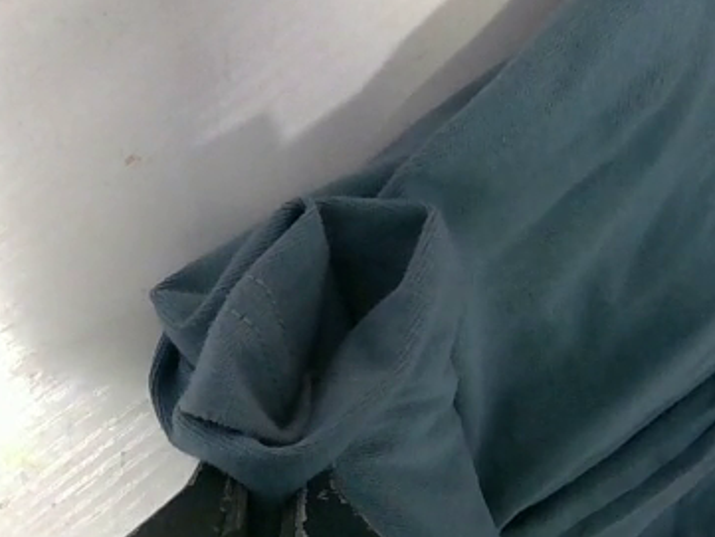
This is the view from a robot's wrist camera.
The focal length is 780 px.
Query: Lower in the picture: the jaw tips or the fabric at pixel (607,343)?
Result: the jaw tips
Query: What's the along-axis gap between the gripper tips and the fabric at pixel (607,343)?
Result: 1.2 in
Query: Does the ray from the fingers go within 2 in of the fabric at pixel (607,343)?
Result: no
